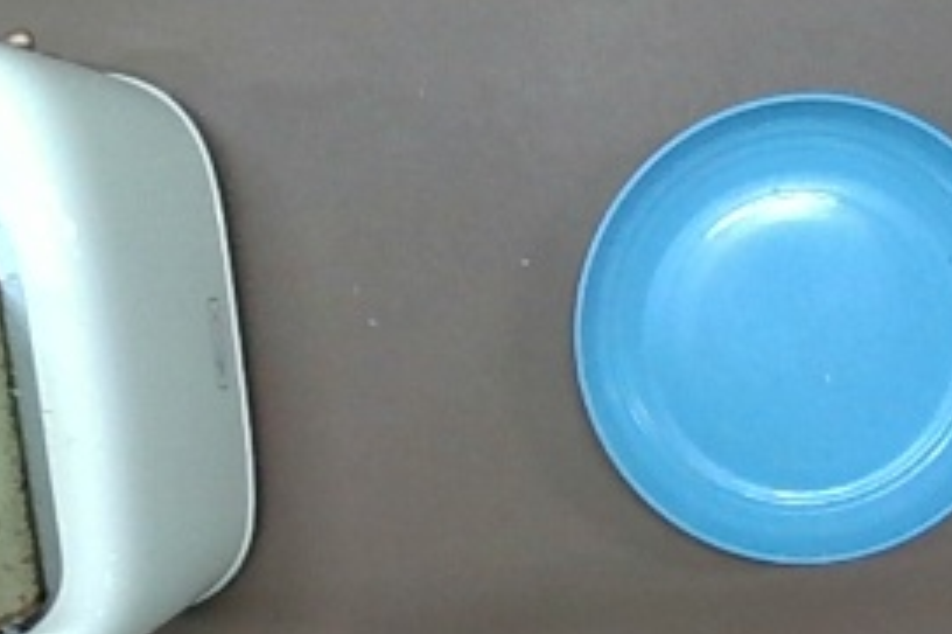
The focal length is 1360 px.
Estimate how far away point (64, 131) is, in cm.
44.5
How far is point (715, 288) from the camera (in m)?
0.593
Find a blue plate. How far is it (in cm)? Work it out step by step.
Pixel: (810, 288)
Opposite edges: (808, 96), (808, 562)
Size in pixels = 562 - 96 = 466 px
Physical size ~ 19.9 cm
Distance = focal length * physical size / size in pixels = 1360 * 19.9 / 466 = 58.1 cm
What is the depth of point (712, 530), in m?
0.597
